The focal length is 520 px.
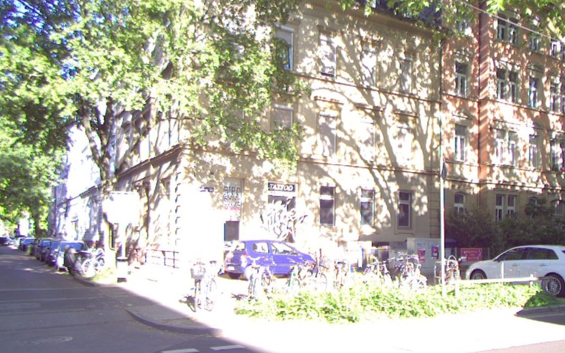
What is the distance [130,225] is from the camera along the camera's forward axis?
28674 millimetres

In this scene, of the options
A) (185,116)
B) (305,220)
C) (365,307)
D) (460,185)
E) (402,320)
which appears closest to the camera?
(402,320)

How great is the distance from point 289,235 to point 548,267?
45.3 ft

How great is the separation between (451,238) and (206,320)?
19.5m

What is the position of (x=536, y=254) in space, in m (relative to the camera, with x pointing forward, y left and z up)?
(14.84, -7.44, -2.18)

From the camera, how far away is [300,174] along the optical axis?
24139 millimetres

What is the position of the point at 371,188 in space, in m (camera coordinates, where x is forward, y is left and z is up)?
(26.36, -4.53, -0.60)

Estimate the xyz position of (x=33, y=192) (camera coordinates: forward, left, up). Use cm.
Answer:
(4437, 2059, -132)

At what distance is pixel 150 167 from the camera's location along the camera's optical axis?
2574cm

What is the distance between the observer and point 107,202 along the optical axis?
17.3 meters

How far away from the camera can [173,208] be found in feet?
72.9

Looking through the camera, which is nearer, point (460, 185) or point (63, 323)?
point (63, 323)

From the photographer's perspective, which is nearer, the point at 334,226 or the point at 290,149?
the point at 290,149

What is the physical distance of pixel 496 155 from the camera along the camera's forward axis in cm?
3022

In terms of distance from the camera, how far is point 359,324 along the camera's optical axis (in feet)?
30.9

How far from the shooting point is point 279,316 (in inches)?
403

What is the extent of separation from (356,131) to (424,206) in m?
5.68

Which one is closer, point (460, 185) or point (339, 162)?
point (339, 162)

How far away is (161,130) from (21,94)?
37.3 ft

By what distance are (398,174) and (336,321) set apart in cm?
1827

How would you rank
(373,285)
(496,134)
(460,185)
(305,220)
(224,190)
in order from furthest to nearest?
(496,134) > (460,185) > (305,220) > (224,190) > (373,285)

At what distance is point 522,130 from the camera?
3127 cm

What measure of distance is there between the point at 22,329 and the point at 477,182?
25.7 metres
